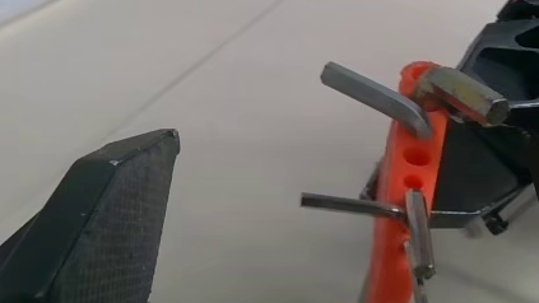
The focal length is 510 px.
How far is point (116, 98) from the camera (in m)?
0.316
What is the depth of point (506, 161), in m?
0.132
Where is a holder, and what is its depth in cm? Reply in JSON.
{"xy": [408, 234], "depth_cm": 9.5}
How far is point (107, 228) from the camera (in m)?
0.068
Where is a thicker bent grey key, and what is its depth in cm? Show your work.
Location: (376, 91)
Edge pixels: (323, 67), (430, 127)
Span in pixels = √((430 - 323)² + (127 - 67)²) = 123 px
Real span ≈ 2.4 cm
Depth = focal length × real span / span in pixels = 510 × 2.4 / 123 = 10.0 cm
